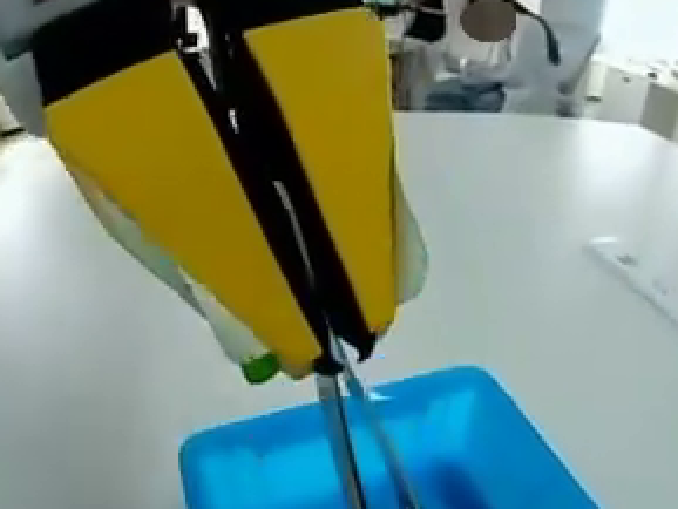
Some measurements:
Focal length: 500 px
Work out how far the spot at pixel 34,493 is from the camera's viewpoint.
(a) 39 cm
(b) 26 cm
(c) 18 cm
(c) 18 cm
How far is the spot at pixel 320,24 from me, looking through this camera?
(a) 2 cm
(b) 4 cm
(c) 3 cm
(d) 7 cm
(d) 7 cm
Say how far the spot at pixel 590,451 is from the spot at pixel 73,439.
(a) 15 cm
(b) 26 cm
(b) 26 cm
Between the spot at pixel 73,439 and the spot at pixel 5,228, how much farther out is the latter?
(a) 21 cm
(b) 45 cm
(a) 21 cm
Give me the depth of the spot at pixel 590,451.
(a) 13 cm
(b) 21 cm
(b) 21 cm
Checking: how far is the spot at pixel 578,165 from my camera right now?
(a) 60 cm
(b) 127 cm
(a) 60 cm
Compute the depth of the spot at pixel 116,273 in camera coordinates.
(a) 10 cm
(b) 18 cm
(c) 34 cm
(c) 34 cm
